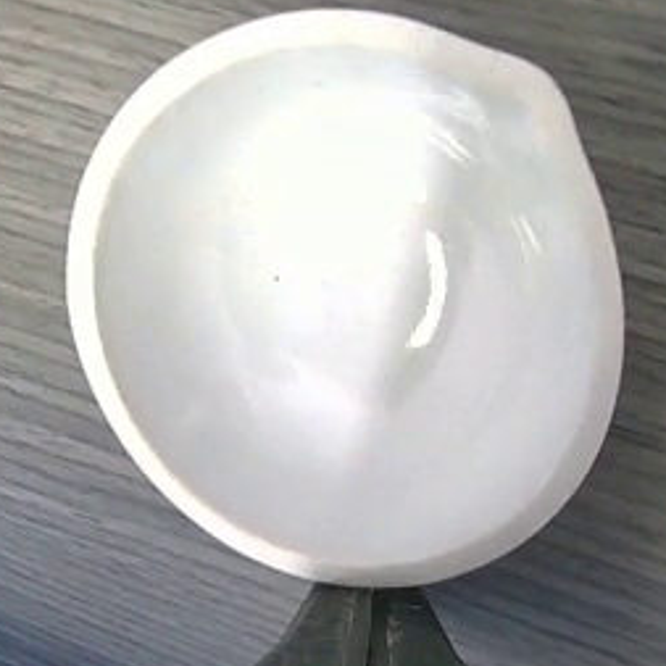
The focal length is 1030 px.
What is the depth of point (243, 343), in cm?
13.2
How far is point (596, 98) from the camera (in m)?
0.117
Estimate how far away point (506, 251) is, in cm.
11.8
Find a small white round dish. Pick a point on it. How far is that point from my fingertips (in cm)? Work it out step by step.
Where the fingertips would meet: at (369, 597), depth ≈ 14.9 cm
Small white round dish: at (346, 304), depth ≈ 12.9 cm
Ahead = object depth - fingertip depth = 12.9 - 14.9 = -2.0 cm
Right of the fingertips ≈ -0.2 cm
Down from the fingertips ≈ -3.9 cm
Total distance = √(ahead² + right² + down²) = √((-2.0)² + (-0.2)² + (-3.9)²) = 4.4 cm
